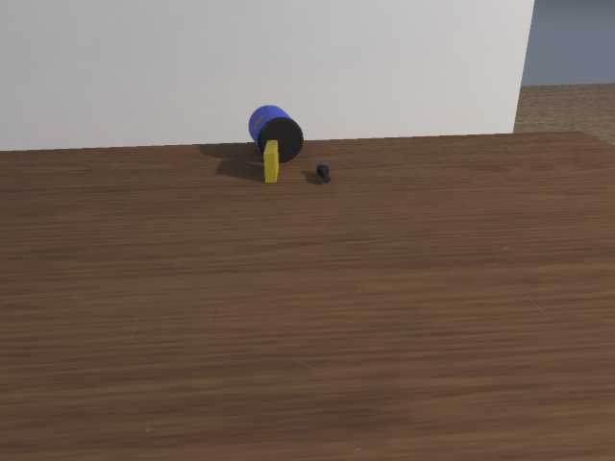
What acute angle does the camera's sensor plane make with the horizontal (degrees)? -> 65°
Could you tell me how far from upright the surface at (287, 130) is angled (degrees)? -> 0°
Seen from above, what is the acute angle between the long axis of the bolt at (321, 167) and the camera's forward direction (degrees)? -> 5°
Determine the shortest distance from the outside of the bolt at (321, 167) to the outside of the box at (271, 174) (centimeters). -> 6 cm
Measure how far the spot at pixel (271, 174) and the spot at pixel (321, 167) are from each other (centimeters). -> 8 cm
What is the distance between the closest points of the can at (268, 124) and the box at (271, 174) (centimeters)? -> 2 cm
